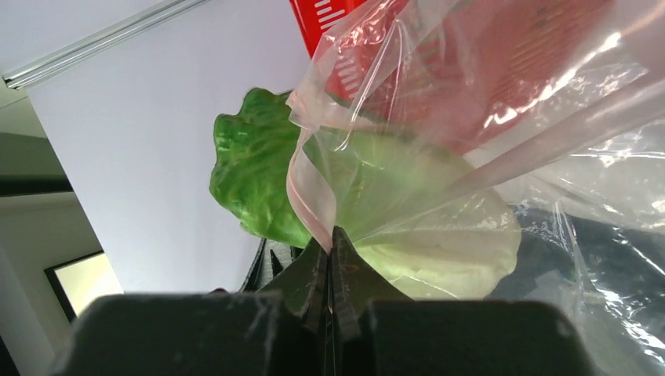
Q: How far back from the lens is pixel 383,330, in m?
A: 0.030 m
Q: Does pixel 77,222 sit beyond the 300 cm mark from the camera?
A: no
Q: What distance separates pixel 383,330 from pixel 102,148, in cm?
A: 99.7 cm
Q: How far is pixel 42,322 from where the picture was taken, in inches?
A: 73.0 in
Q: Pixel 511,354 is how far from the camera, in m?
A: 0.029 m
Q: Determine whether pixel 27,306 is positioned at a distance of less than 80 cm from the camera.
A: no
